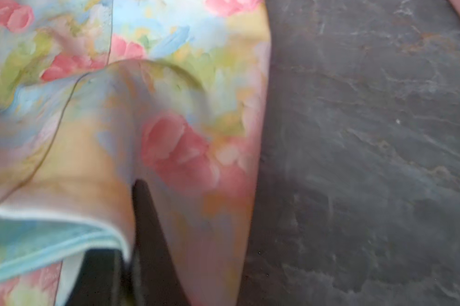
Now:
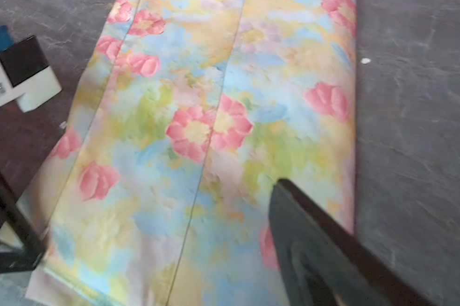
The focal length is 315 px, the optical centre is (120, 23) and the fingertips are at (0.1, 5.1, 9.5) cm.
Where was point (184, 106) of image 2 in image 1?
[66, 53]
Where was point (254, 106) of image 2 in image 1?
[153, 42]
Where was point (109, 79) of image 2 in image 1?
out of view
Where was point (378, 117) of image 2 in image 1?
[297, 39]
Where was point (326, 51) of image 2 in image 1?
out of view
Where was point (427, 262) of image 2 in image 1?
[366, 201]
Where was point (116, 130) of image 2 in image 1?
out of view
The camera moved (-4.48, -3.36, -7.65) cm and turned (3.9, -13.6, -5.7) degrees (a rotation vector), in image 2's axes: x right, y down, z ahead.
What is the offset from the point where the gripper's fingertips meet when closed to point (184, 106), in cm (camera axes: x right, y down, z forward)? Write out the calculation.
Match in image 1: (66, 53)
Lens distortion: small
Without the rotation = (66, 53) rotated by (-3.9, 13.6, 5.7) degrees = (137, 73)
Disparity in x = 137 - 184 = -47 px
Pixels from centre = 137 - 120 = 17 px
Depth = (focal length * move right - pixels from centre * move ahead) / disparity = (315 * (-4.48) - 17 * (-7.65)) / (-47) = (-1411.2 - (-130.05)) / (-47) = -1281.15 / (-47) = 27.3 cm
Right of the camera ≈ 5.5 cm
Down from the camera ≈ 6.7 cm
Offset = (right, down, depth) - fingertips = (5.5, 6.7, 27.3) - (0.1, 5.1, 9.5) = (5.4, 1.6, 17.8) cm
Between the fingers? no
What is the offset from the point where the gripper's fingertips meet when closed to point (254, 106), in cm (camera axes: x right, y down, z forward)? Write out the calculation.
Match in image 1: (153, 42)
Lens distortion: small, but non-square pixels can throw off triangulation
Depth by eye ≈ 26.3 cm
Right of the camera ≈ 11.2 cm
Down from the camera ≈ 6.5 cm
Offset = (right, down, depth) - fingertips = (11.2, 6.5, 26.3) - (0.1, 5.1, 9.5) = (11.1, 1.4, 16.8) cm
Between the fingers? no
